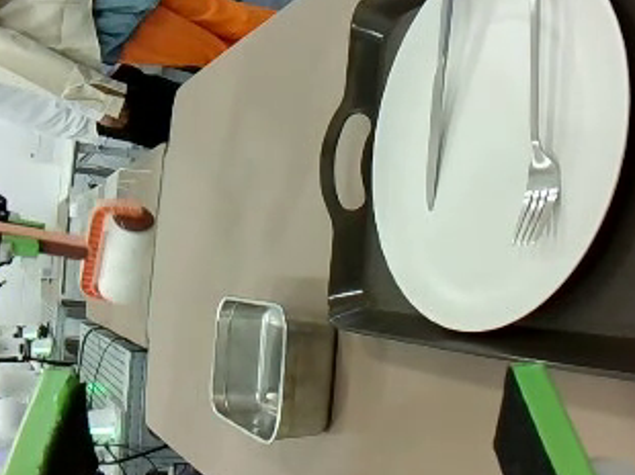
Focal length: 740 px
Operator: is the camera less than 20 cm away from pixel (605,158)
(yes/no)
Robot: no
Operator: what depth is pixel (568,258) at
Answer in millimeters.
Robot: The depth is 398 mm.
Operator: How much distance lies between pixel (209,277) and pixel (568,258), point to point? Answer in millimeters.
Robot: I get 675 mm.
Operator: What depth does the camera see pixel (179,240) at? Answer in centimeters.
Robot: Its depth is about 116.5 cm.
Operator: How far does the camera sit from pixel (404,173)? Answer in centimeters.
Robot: It's roughly 56.1 cm from the lens.
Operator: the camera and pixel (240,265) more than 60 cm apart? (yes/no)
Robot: yes
